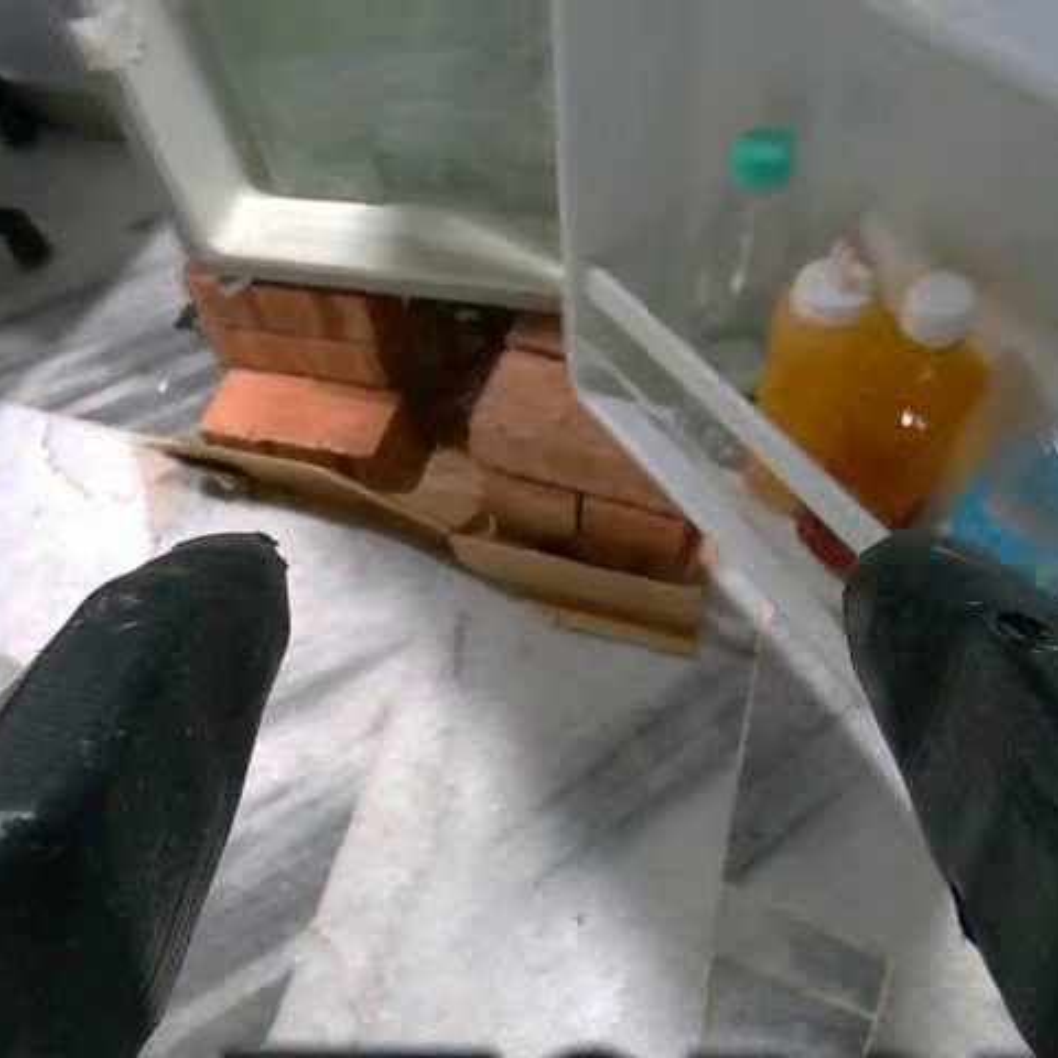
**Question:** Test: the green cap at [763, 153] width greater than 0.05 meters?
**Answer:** no

